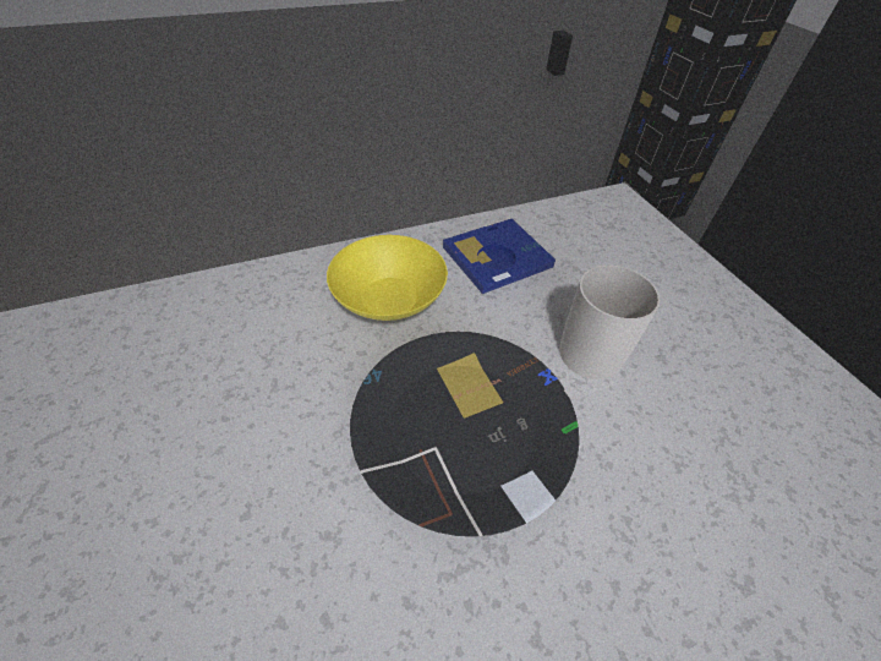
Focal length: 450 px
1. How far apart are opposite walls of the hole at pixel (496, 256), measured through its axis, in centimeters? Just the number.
3.6
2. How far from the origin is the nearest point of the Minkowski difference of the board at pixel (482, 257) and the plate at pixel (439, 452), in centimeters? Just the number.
5.5
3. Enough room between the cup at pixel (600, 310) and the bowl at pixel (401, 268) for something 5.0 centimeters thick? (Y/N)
Y.
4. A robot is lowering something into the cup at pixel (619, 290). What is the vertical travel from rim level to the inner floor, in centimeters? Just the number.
6.3
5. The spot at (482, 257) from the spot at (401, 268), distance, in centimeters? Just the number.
7.7
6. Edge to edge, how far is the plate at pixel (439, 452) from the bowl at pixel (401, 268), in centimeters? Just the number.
1.8
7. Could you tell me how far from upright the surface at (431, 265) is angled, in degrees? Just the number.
37
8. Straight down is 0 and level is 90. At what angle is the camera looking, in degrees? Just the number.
41
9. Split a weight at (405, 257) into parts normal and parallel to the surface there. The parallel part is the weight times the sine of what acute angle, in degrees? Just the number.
47
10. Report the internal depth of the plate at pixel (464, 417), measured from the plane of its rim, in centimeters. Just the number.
0.8
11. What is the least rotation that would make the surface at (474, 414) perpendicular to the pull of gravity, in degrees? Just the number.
0
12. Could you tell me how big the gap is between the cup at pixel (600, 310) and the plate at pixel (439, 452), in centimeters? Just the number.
2.0
